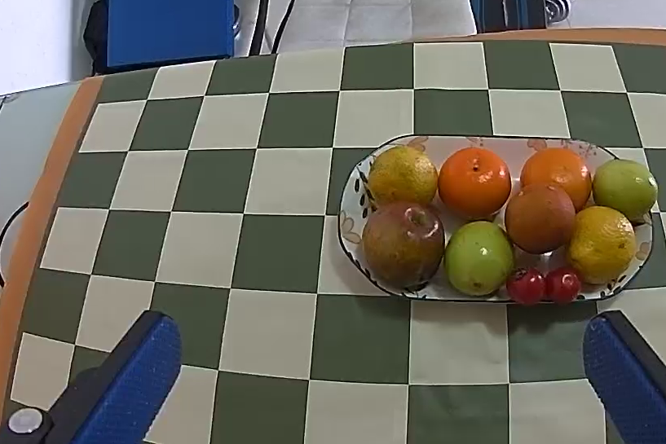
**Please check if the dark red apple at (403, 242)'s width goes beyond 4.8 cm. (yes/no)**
yes

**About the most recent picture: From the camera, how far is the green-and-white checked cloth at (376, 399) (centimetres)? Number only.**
36.1

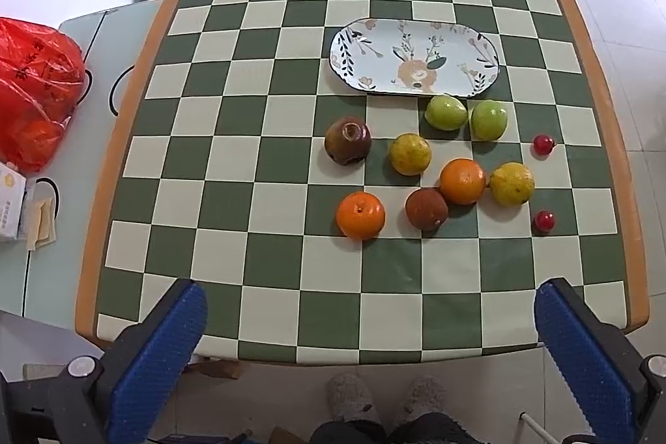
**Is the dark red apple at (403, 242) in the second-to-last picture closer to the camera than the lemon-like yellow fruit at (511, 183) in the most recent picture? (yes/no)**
yes

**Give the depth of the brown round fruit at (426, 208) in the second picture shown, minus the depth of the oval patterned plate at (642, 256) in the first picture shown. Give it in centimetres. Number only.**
12.0

